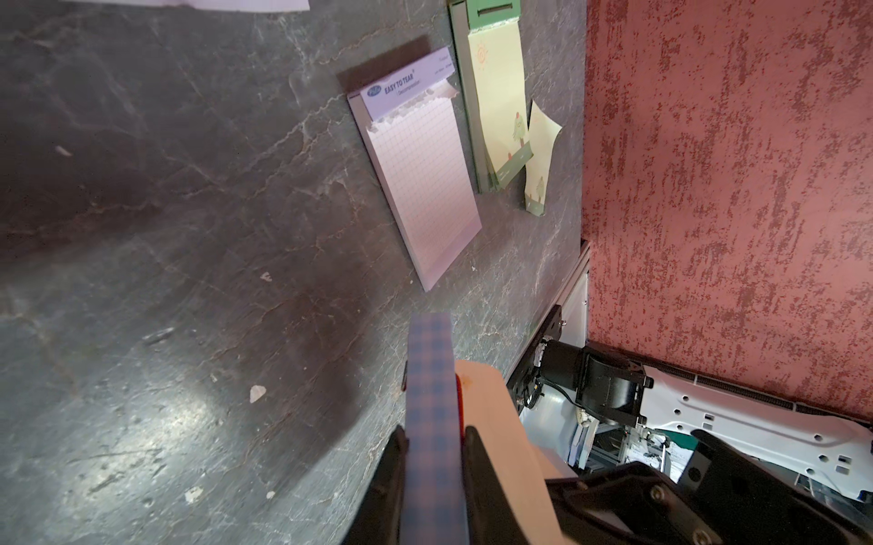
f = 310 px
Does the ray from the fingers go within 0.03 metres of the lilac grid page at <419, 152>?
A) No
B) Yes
A) No
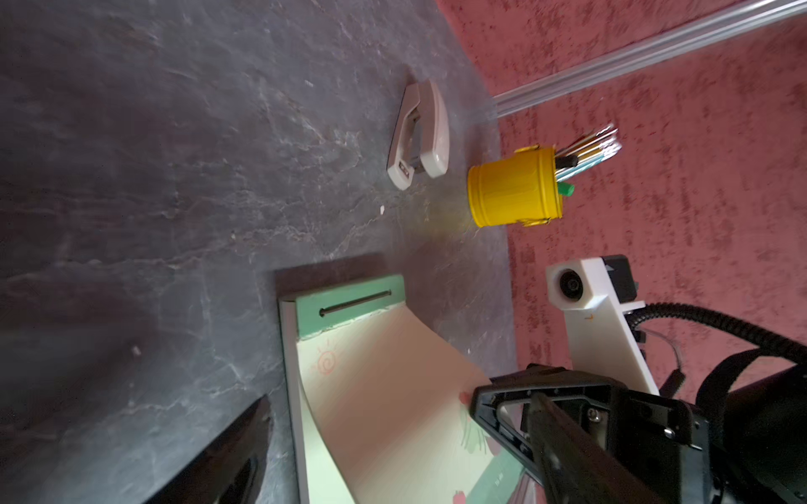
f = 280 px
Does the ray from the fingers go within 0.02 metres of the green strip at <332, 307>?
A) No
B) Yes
A) No
